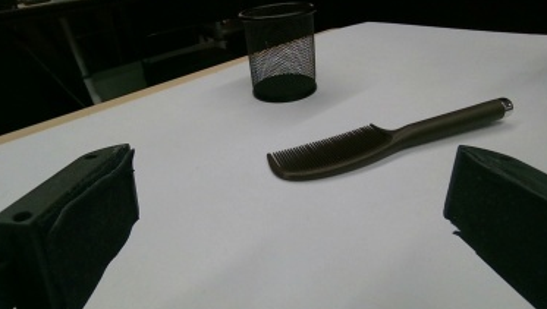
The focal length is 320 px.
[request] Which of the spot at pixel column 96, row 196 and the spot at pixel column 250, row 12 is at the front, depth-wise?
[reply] The spot at pixel column 96, row 196
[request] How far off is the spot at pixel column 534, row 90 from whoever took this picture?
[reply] 35.7 cm
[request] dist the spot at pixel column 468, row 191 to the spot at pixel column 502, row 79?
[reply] 40.1 cm
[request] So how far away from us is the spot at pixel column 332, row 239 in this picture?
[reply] 20.3 cm
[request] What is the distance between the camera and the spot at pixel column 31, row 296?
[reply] 6.1 cm
